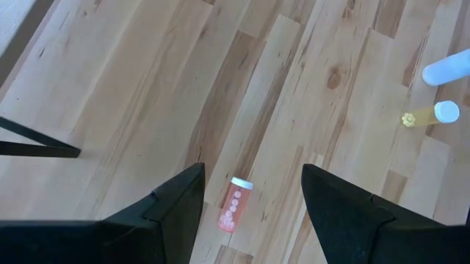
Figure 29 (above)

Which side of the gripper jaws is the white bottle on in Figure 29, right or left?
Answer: Right
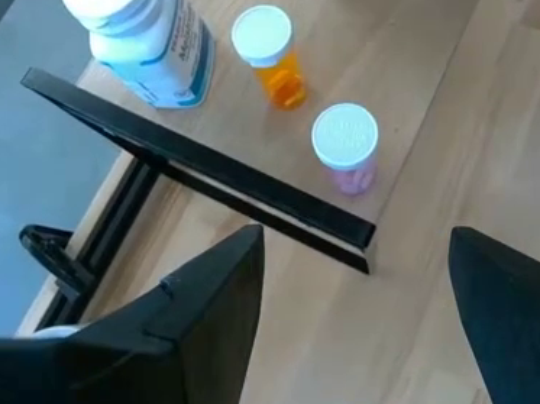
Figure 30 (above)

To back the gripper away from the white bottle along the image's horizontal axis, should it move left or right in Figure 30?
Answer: Right
